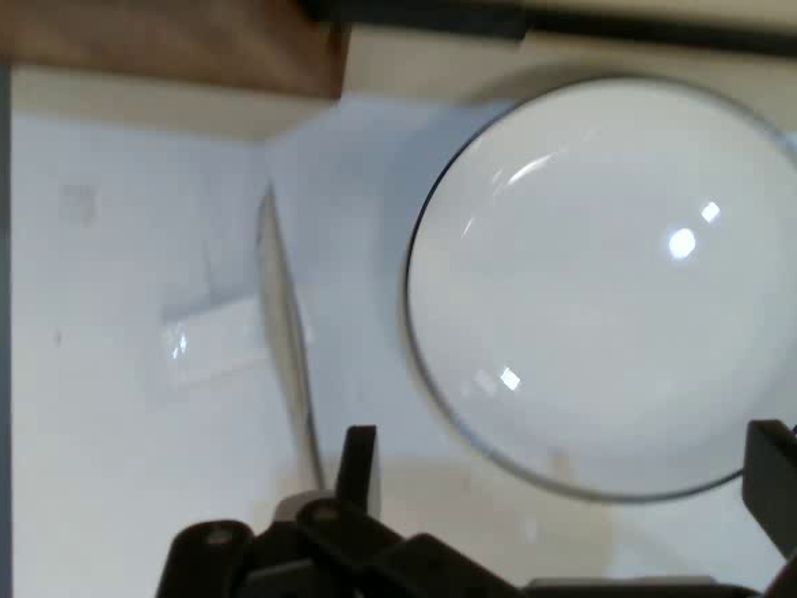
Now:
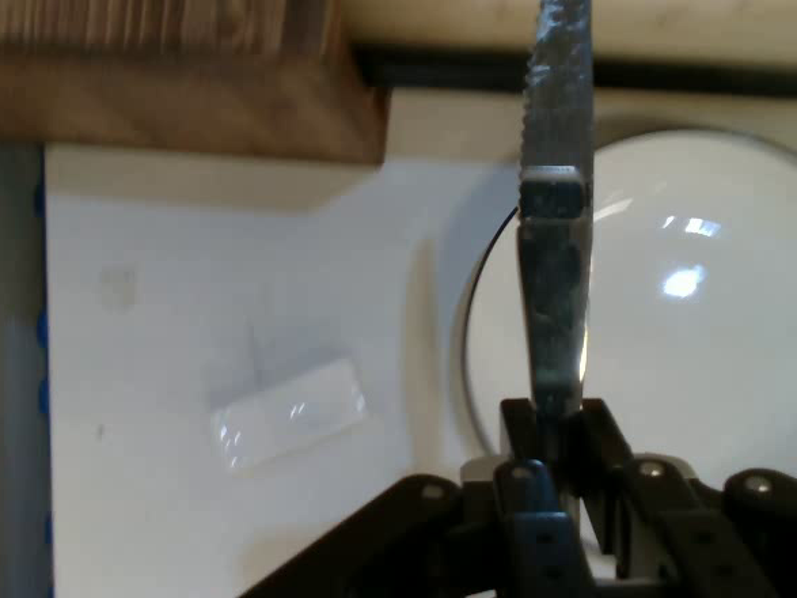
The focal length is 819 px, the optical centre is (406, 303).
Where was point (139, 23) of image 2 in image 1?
out of view
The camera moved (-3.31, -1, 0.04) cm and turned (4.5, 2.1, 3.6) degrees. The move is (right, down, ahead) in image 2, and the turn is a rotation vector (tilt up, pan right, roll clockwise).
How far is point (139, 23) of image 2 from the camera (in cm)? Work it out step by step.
Same point in image 1: out of view, so can't triangulate
Depth ≈ 27.3 cm
